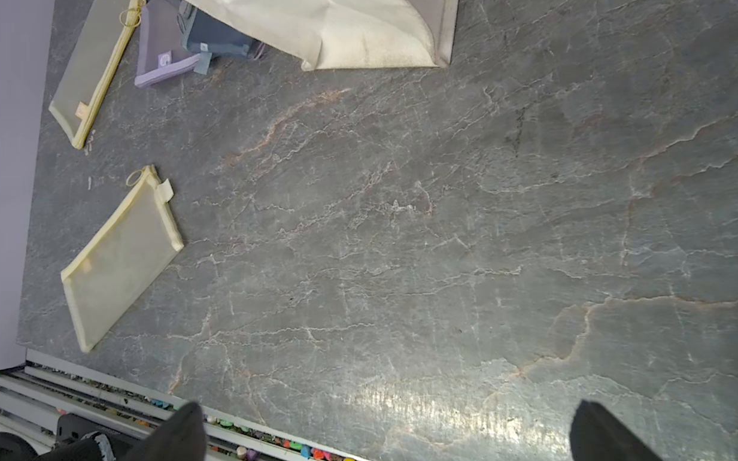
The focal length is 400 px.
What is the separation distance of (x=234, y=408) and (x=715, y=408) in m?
0.388

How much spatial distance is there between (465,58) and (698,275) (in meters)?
0.212

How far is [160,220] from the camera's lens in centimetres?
49.3

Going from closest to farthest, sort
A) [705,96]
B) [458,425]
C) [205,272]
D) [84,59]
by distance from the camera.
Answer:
[705,96], [458,425], [205,272], [84,59]

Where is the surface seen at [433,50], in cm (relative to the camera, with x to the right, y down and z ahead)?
(5.2, -13.3, 30.8)

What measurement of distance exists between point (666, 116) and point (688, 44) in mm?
45

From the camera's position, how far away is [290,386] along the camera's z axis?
386 mm

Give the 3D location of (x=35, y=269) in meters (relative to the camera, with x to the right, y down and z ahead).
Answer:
(-0.503, 0.052, 0.638)

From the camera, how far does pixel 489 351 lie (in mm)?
298

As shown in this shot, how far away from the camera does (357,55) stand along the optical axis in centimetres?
35.6

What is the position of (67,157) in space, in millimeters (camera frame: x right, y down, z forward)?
(-445, -103, 612)

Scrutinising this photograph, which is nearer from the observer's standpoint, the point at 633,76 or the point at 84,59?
the point at 633,76

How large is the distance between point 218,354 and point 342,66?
30.1 centimetres

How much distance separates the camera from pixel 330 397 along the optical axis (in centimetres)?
36.4

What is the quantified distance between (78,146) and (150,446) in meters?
0.645

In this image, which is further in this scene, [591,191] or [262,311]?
[262,311]

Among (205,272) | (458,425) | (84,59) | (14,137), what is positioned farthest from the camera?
(14,137)

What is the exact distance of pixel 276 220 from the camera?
404 millimetres

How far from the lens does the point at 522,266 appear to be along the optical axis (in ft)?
0.947

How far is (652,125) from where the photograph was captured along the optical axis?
0.825 feet

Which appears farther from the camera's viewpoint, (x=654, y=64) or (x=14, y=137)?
(x=14, y=137)

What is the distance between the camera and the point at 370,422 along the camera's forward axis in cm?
34.5

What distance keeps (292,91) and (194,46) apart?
146 mm
